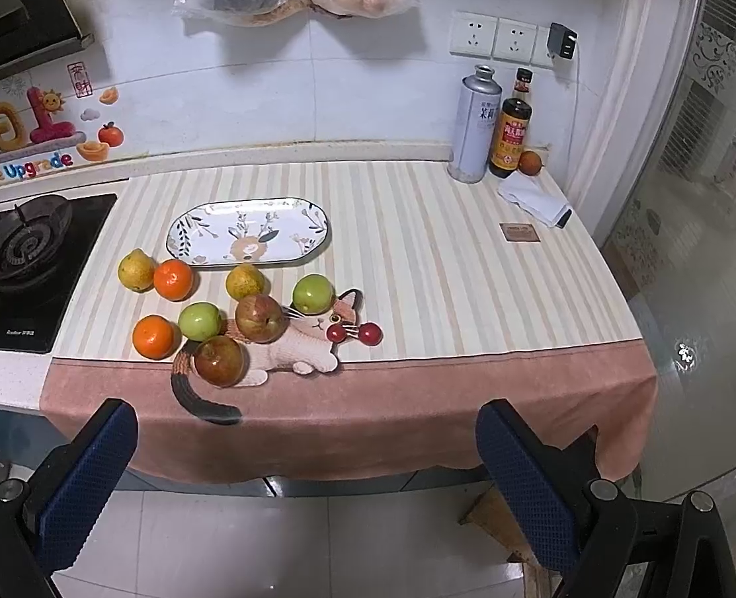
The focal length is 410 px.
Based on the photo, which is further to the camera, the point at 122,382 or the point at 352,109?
the point at 352,109

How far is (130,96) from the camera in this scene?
63.9cm

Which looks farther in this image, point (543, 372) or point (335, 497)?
point (335, 497)

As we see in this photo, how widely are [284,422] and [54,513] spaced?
1.475 ft

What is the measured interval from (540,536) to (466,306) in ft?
1.838

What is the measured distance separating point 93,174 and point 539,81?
101.0cm

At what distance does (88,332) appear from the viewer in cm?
53.4

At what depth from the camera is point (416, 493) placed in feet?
3.788

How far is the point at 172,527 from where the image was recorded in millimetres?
994

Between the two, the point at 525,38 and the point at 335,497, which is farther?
the point at 335,497

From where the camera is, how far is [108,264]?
2.039 ft

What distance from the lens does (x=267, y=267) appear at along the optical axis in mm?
643

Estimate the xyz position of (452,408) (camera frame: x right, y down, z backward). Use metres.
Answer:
(0.113, 0.142, -0.517)

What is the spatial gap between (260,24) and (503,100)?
19.71 inches

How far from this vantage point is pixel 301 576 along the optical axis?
3.157 feet

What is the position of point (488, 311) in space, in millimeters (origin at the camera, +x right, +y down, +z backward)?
(188, 20, -618)

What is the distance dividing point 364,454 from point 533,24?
2.701ft

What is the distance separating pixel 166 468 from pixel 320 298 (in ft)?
1.251

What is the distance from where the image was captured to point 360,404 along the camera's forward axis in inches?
20.21

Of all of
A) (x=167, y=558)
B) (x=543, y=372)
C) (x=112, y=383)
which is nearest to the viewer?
(x=112, y=383)

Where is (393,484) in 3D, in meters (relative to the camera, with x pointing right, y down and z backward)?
(0.088, 0.531, -1.091)

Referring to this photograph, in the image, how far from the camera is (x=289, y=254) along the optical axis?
2.135 ft

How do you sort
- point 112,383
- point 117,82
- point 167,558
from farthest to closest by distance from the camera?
point 167,558
point 117,82
point 112,383
